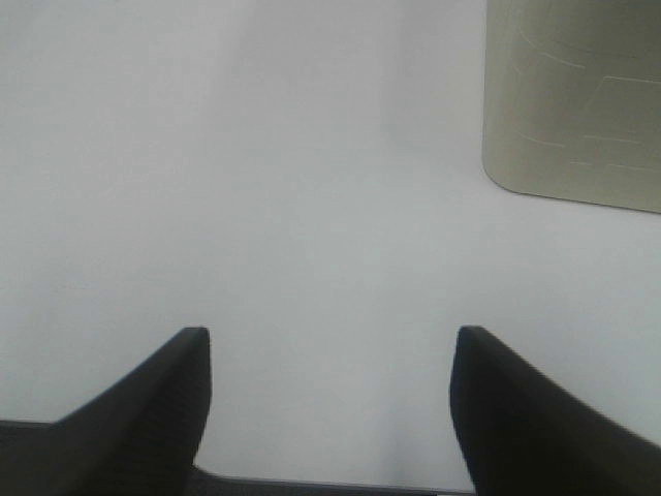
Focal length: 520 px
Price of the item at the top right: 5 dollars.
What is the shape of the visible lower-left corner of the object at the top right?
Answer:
Smoothly rounded
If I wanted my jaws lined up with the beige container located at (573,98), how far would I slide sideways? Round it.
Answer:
Right 16 cm.
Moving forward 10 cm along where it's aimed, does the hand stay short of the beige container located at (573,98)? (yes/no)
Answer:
Yes.
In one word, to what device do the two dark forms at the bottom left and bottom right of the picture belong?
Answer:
Gripper
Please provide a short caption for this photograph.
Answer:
A beige object sits on a mostly empty, pale surface.
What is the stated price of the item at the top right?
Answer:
5 dollars
